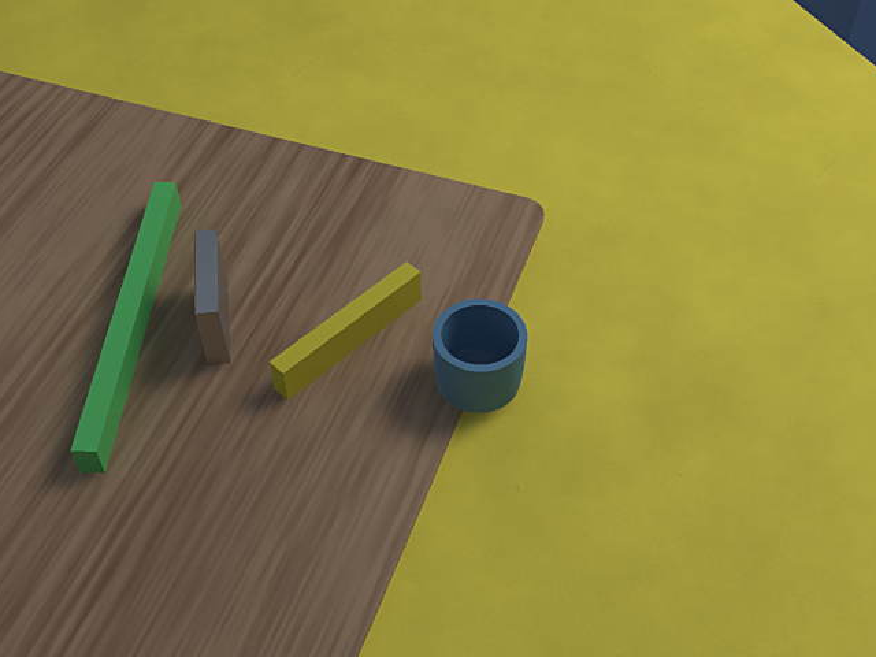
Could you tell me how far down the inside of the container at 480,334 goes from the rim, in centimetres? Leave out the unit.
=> 2.8
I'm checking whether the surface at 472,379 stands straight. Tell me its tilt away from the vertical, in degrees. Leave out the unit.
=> 1
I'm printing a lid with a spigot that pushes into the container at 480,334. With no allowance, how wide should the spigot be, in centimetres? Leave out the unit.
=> 3.4
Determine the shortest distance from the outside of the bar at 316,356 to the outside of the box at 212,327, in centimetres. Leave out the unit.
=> 2.6
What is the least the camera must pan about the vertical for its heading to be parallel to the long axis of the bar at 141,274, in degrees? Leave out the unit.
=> 3
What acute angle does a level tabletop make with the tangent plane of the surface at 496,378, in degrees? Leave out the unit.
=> 90
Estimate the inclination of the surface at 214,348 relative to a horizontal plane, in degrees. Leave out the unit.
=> 90
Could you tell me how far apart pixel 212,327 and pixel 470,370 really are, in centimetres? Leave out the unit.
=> 11.6
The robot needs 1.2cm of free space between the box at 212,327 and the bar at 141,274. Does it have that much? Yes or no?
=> Yes
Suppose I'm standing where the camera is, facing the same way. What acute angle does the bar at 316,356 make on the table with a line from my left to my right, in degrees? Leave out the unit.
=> 46
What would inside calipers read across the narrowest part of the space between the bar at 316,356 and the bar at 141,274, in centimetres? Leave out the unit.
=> 6.5
